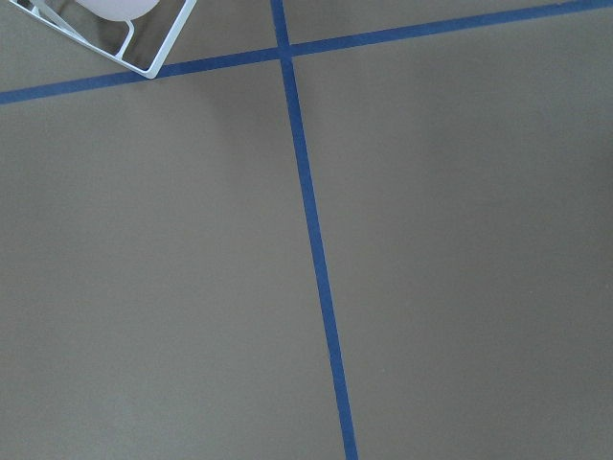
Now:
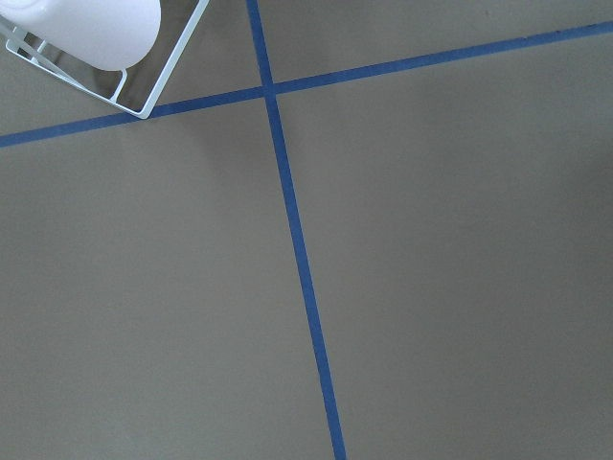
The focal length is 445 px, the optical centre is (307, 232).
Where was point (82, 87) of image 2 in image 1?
[86, 42]
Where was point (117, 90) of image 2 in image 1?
[123, 46]
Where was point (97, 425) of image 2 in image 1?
[98, 397]
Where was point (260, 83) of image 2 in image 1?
[275, 44]
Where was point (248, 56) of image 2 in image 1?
[263, 14]
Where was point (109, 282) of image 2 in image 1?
[112, 250]
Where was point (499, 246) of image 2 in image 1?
[520, 225]
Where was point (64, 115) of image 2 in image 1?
[66, 72]
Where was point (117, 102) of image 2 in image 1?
[123, 58]
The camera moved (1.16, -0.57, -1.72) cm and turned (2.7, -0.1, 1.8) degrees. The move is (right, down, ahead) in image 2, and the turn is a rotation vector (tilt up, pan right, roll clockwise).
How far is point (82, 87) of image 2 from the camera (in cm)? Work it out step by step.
Match in image 1: (86, 42)
Lens distortion: small
Corrected for the turn = (86, 42) rotated by (-2.7, 0.1, -1.8) degrees = (86, 73)
Shift in y = 73 - 87 = -14 px
Pixels from centre = 73 - 232 = -159 px
Depth = (focal length · move down - pixels from centre · move ahead) / shift = (445 · (-0.57) - (-159) · (-1.72)) / (-14) = (-253.65 - 273.48) / (-14) = -527.13 / (-14) = 37.7 cm
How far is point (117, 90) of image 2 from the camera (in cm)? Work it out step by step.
Match in image 1: (123, 46)
Lens distortion: small
Corrected for the turn = (123, 46) rotated by (-2.7, 0.1, -1.8) degrees = (122, 76)
Shift in y = 76 - 90 = -14 px
Pixels from centre = 76 - 232 = -156 px
Depth = (focal length · move down - pixels from centre · move ahead) / shift = (445 · (-0.57) - (-156) · (-1.72)) / (-14) = (-253.65 - 268.32) / (-14) = -521.97 / (-14) = 37.3 cm
